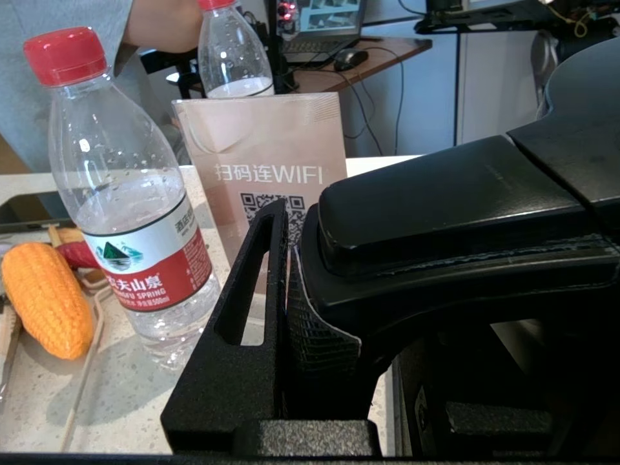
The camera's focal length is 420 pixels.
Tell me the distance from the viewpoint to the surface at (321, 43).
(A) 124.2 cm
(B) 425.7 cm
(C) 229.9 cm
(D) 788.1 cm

(A)

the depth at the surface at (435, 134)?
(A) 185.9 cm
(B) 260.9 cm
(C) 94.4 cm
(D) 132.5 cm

(A)

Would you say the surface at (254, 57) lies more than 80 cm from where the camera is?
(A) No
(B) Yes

(A)

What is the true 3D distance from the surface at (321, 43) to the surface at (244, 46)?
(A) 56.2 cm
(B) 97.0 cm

(B)

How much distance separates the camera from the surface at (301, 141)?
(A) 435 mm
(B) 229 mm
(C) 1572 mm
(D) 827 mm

(B)

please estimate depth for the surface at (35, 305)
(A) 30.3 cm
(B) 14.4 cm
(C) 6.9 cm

(A)

